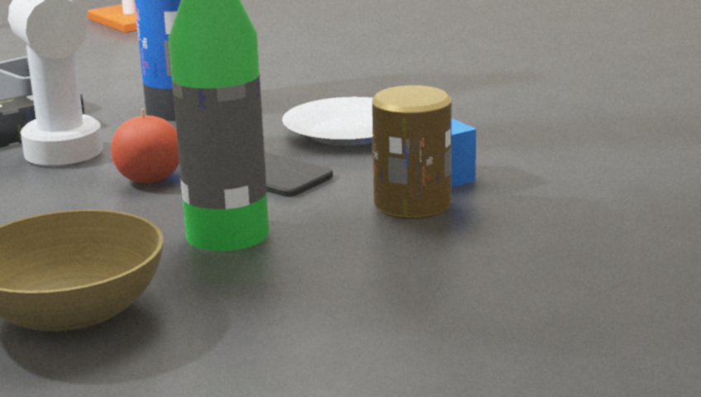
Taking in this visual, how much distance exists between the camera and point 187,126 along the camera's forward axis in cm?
101.2

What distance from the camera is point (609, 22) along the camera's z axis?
1778mm

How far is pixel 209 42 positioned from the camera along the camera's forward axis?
97.6cm

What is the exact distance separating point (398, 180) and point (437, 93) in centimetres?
9.0

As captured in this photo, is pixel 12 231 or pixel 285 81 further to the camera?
pixel 285 81

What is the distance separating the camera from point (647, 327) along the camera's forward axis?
35.12 inches

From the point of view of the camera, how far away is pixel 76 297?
2.827 feet

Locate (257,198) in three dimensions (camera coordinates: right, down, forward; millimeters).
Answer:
(-82, 0, 1045)

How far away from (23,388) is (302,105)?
61.7 centimetres

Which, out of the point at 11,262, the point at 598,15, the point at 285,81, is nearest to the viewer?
the point at 11,262

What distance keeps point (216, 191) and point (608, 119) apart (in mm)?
534

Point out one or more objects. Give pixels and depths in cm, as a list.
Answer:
- bowl (74, 263): 99.3 cm

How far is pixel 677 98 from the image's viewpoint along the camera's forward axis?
142.1 centimetres

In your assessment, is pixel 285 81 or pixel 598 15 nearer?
pixel 285 81

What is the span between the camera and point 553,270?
3.243 ft

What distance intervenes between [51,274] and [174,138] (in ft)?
0.820

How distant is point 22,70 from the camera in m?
1.473

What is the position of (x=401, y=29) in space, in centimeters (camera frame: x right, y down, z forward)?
(7.7, -25.5, 177.8)
